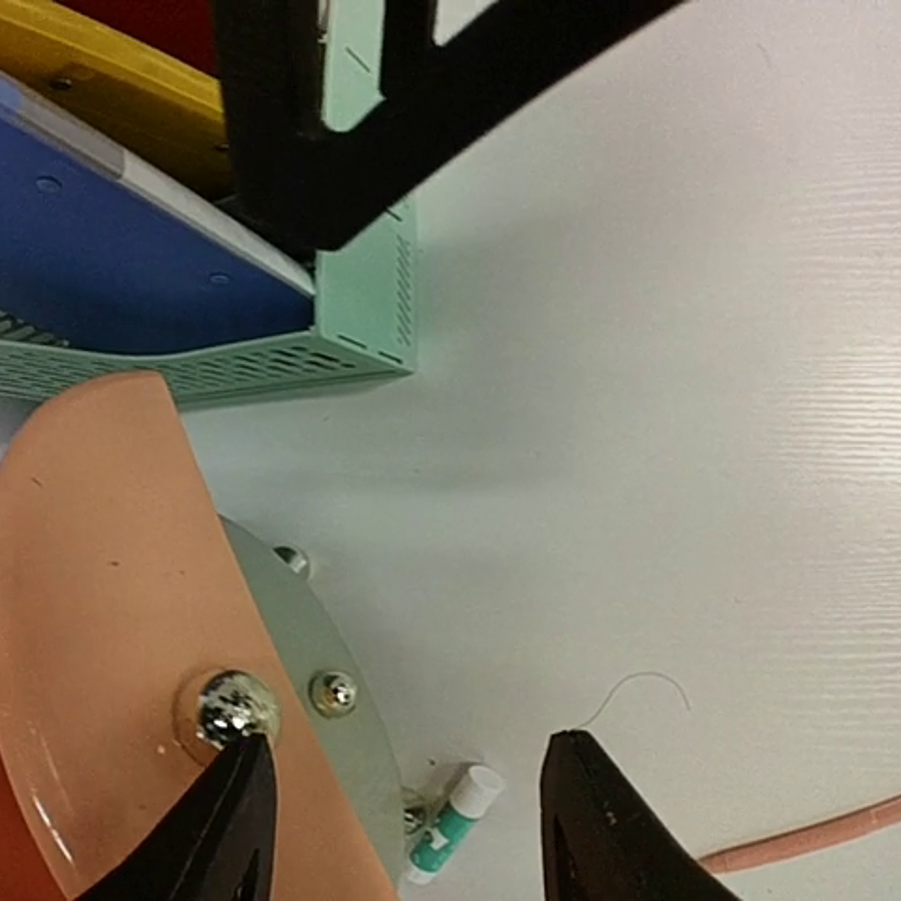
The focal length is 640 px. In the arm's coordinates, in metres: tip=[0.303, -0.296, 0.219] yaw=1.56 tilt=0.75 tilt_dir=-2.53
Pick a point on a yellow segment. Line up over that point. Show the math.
Yellow segment: pixel (154, 104)
Going straight down, the gripper lands at: (625, 611)
Gap right in the picture ≈ -0.127 m
Gap up in the picture ≈ 0.197 m
Picture right, in the arm's axes = (cos(yaw), sin(yaw)) = (cos(1.56), sin(1.56)) = (0.011, 1.000)
Picture up, in the arm's axes = (-sin(yaw), cos(yaw)) = (-1.000, 0.011)
Move = gap right × picture right + gap up × picture up = -0.127 × (0.011, 1.000) + 0.197 × (-1.000, 0.011) = (-0.198, -0.125) m
Target = tip + move = (0.303, -0.296) + (-0.198, -0.125) = (0.105, -0.421) m
Length of the move = √((-0.198)² + (-0.125)²) = 0.234 m
Lined up to begin with (within 0.02 m)? 0.234 ≥ 0.02, so no
